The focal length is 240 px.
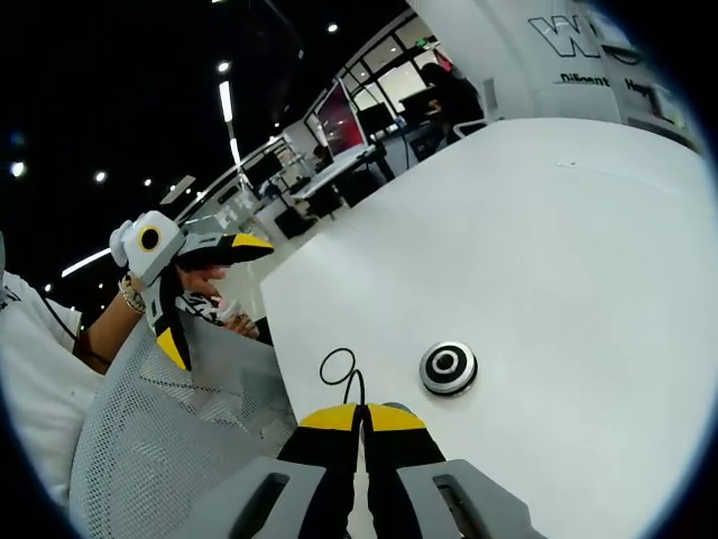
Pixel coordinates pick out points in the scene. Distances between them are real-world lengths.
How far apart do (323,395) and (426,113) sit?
2.326 meters

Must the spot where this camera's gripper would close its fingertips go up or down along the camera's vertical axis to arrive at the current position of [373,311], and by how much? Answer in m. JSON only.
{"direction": "up", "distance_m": 0.031}

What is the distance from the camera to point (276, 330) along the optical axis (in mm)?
346

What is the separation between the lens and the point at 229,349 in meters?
0.273

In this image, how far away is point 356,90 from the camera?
334.6 centimetres

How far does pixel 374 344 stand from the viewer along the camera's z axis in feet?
0.756

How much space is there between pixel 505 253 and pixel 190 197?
603.1 centimetres

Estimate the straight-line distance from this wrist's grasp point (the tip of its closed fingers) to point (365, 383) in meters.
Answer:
0.080

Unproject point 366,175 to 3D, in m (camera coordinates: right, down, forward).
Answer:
(0.043, -1.152, 2.327)

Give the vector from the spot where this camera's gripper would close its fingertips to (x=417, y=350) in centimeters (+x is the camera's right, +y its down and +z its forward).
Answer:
(4.5, -0.4, 7.4)

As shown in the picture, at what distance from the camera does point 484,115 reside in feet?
4.328

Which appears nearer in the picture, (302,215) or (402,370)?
(402,370)

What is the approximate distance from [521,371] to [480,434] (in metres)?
0.053

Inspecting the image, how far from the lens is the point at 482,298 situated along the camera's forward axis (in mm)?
202

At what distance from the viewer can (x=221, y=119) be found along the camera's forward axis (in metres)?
2.625

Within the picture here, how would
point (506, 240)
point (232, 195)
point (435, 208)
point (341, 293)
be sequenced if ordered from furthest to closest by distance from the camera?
1. point (232, 195)
2. point (435, 208)
3. point (341, 293)
4. point (506, 240)

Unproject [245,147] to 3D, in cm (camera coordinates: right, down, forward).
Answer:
(-258.7, -302.9, 415.0)

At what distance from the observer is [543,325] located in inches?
5.80

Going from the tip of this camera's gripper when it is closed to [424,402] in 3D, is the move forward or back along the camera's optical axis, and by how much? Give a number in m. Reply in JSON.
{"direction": "forward", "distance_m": 0.034}

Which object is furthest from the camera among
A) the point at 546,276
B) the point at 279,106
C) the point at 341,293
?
the point at 279,106

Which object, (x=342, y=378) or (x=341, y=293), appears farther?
(x=341, y=293)

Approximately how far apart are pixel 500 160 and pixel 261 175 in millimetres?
3607

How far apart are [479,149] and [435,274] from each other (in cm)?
51.2

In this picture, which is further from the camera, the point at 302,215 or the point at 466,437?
the point at 302,215

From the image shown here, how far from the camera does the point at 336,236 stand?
0.517 m

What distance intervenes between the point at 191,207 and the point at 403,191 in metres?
5.705

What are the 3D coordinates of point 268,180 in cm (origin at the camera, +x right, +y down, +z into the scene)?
(-149.3, -166.9, 332.5)
